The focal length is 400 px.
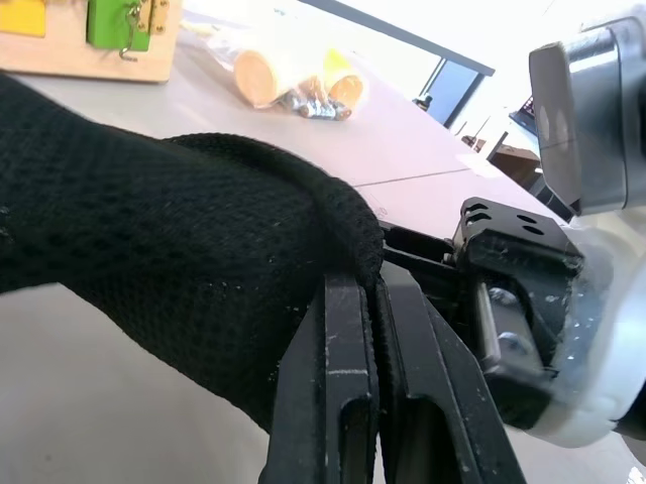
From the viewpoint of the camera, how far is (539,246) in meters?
0.107

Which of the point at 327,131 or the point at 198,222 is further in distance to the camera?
the point at 327,131

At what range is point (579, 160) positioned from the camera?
0.093m

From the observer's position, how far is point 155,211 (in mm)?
77

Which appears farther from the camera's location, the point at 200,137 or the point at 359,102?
the point at 359,102

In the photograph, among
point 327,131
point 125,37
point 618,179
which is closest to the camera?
point 618,179

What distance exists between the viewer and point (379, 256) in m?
0.090

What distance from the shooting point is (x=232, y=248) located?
8.3 cm

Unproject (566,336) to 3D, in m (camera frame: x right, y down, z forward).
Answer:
(0.061, 0.023, 0.099)

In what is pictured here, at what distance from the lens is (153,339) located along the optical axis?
96 mm

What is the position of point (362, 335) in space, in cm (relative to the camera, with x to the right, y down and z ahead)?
(0.7, 1.5, 6.7)

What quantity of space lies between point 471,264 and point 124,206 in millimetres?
91

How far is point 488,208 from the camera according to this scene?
135mm

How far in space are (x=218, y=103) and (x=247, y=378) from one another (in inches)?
12.68

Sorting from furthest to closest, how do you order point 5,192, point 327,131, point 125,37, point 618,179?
point 327,131, point 125,37, point 618,179, point 5,192

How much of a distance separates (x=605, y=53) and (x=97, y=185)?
10.5 centimetres

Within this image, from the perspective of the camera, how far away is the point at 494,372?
3.47 inches

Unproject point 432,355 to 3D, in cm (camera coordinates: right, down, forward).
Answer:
(1.8, 1.8, 6.5)

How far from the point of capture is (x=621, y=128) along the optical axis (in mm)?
86

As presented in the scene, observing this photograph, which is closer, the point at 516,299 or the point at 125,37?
the point at 516,299

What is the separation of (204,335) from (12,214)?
0.043 metres

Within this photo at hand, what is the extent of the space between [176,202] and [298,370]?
0.042 m

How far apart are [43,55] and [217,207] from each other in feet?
0.861
